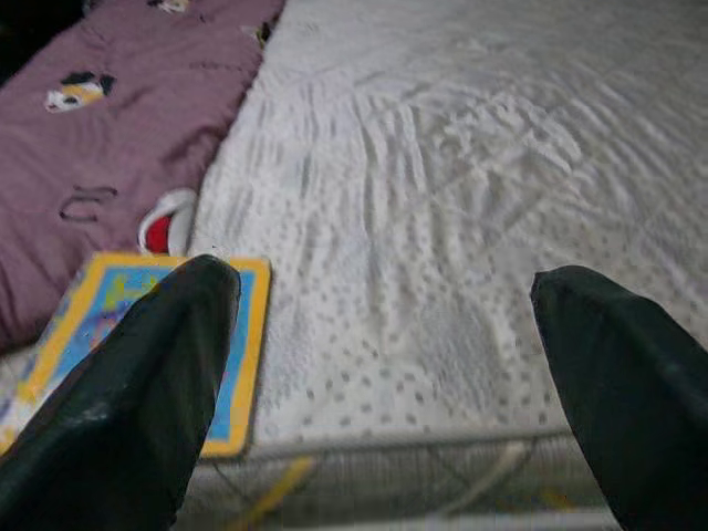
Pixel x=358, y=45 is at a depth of 875 millimeters.
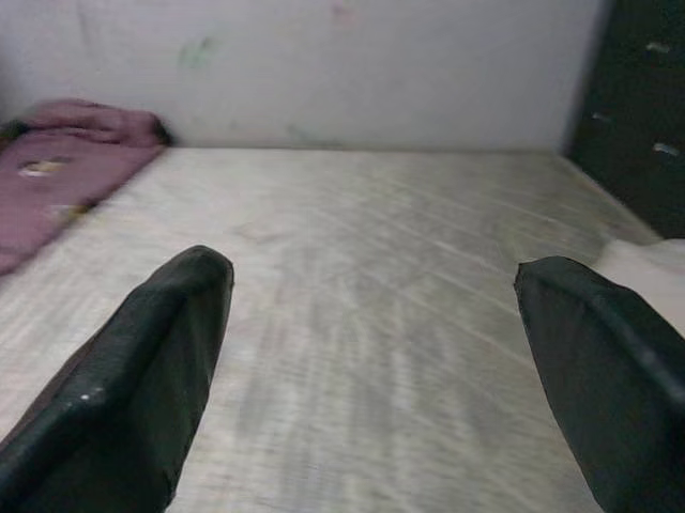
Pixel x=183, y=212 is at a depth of 985 millimeters.
